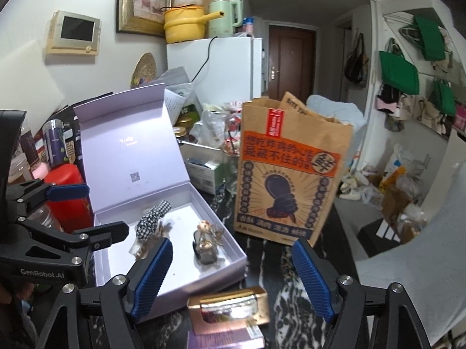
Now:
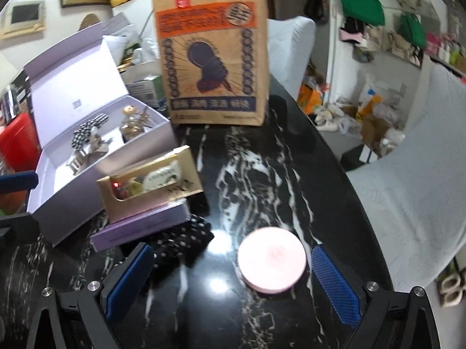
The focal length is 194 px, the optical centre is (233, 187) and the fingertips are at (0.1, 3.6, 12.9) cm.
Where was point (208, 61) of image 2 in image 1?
[282, 195]
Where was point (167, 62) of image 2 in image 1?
[244, 183]
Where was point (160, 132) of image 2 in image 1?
[238, 264]
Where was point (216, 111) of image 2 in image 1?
[276, 233]
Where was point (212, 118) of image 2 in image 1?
[271, 236]
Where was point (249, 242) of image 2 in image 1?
out of view
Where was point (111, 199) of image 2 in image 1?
[200, 321]
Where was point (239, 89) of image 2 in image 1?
[302, 223]
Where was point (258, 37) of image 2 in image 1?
[332, 187]
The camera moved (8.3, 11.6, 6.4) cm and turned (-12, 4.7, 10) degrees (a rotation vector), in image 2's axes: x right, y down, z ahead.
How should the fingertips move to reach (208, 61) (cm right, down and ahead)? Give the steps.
Same point in image 1: (282, 195)
Lens distortion: too large to triangulate
Depth ≈ 22.8 cm
Right of the camera ≈ -3.5 cm
Down from the camera ≈ -17.6 cm
Offset = (right, down, depth) − fingertips = (-3.5, -17.6, 22.8) − (0.1, 3.6, 12.9) = (-3.6, -21.2, 9.9) cm
Between the fingers? no
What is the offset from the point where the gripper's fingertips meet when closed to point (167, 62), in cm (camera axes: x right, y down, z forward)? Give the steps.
Same point in image 1: (244, 183)
Lens distortion: too large to triangulate
Depth ≈ 23.2 cm
Right of the camera ≈ -9.7 cm
Down from the camera ≈ -18.6 cm
Offset = (right, down, depth) − fingertips = (-9.7, -18.6, 23.2) − (0.1, 3.6, 12.9) = (-9.8, -22.2, 10.3) cm
Between the fingers? no
